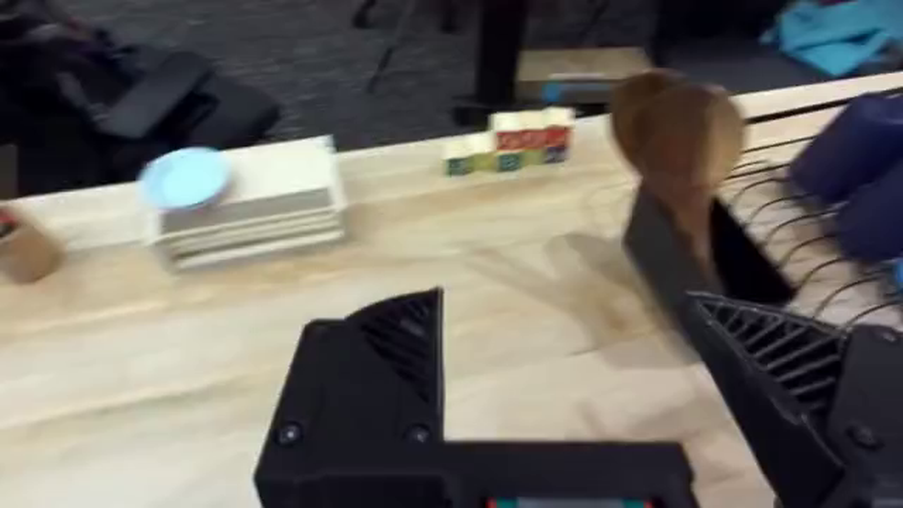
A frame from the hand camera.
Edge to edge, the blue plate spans 0.084 m.
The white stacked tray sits 0.518 m from the camera.
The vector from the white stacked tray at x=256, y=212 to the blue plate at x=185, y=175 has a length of 0.074 m.
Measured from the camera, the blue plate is 0.505 m away.
